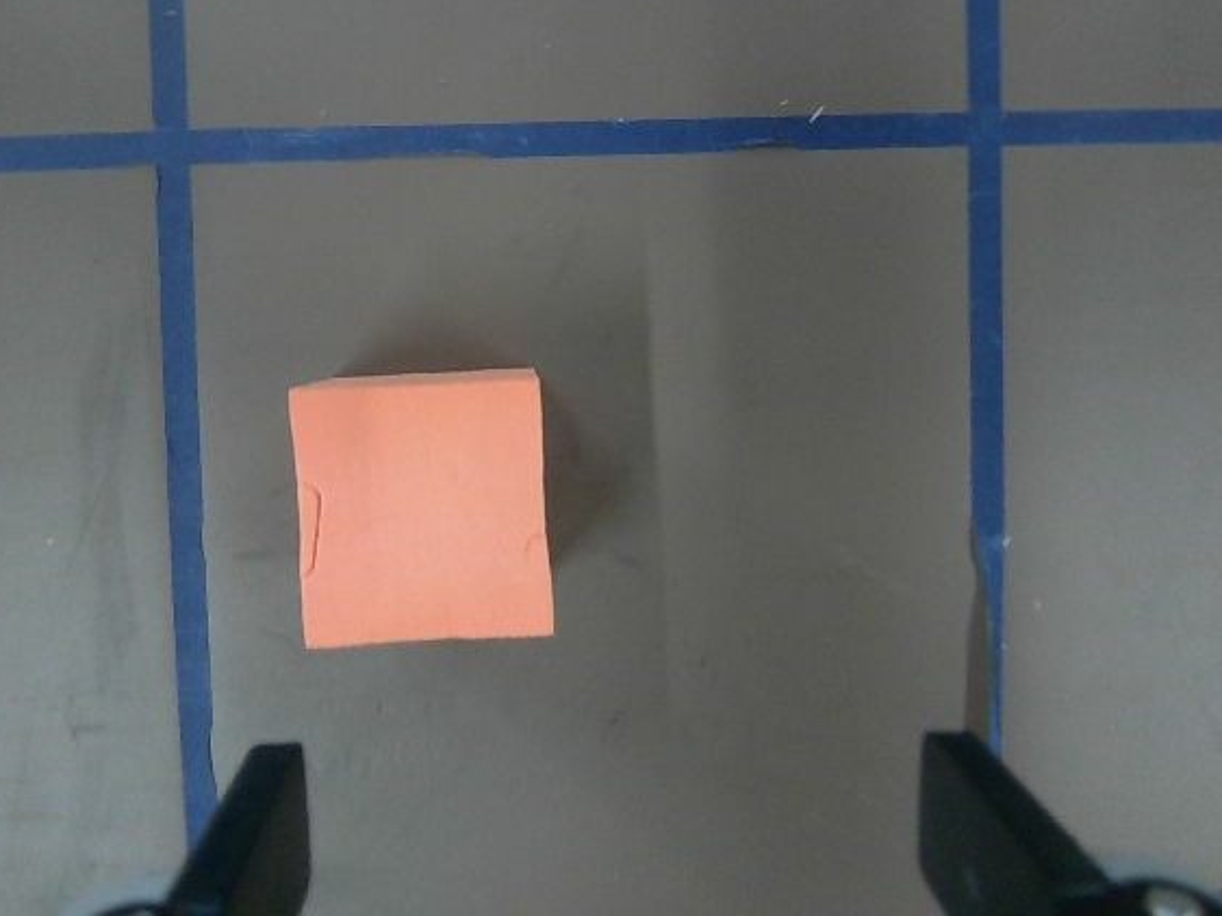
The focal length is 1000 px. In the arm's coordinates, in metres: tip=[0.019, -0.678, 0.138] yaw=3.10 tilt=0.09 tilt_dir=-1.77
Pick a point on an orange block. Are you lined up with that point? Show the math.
Orange block: at (419, 465)
Where the gripper would land: (568, 592)
Error right in the picture ≈ -0.037 m
Error up in the picture ≈ 0.043 m
Picture right, in the arm's axes = (cos(yaw), sin(yaw)) = (cos(3.10), sin(3.10)) = (-0.999, 0.042)
Picture up, in the arm's axes = (-sin(yaw), cos(yaw)) = (-0.042, -0.999)
Move = error right × picture right + error up × picture up = -0.037 × (-0.999, 0.042) + 0.043 × (-0.042, -0.999) = (0.035, -0.045) m
New position = tip + move = (0.019, -0.678) + (0.035, -0.045) = (0.054, -0.723) m
Length of the move = √(0.035² + (-0.045)²) = 0.057 m
Lined up (within 0.02 m)? 0.057 ≥ 0.02, so no
